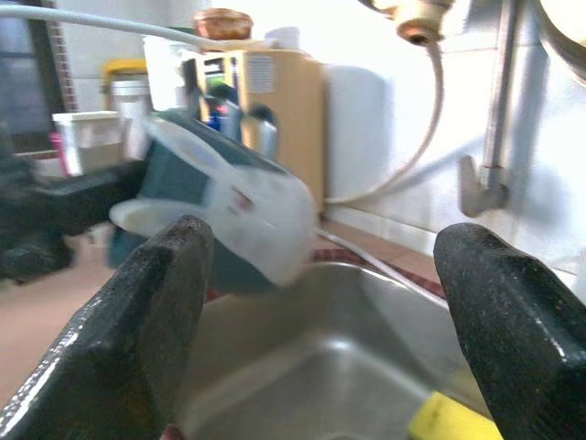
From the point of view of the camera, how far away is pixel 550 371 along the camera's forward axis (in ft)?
0.18

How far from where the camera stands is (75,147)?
0.72 meters

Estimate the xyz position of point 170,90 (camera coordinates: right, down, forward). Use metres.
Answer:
(-0.250, -0.253, 0.750)

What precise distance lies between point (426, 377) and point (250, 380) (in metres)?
0.23

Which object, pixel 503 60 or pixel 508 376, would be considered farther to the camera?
pixel 503 60

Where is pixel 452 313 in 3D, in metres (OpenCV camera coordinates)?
(0.039, 0.024, 0.089)

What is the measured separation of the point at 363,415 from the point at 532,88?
0.43 m

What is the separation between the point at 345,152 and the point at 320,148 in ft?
0.14

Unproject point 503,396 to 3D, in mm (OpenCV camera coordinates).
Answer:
(39, 34, 68)

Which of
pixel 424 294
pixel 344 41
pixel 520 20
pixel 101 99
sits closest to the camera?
pixel 520 20

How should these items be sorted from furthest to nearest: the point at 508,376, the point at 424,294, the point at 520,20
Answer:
the point at 424,294 > the point at 520,20 > the point at 508,376

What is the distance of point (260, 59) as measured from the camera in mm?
503

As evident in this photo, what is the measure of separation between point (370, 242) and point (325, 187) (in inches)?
5.34

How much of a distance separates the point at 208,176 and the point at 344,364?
435 millimetres

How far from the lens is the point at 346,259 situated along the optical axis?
0.55 meters

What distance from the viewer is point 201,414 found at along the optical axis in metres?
0.47

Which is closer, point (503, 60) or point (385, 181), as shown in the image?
point (503, 60)

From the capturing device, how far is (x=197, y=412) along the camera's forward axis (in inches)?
18.38

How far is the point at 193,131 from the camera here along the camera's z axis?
0.705 feet

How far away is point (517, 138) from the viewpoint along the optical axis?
41.1 centimetres

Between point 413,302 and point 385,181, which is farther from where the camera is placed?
point 385,181

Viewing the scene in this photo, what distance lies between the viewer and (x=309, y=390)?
0.51 meters
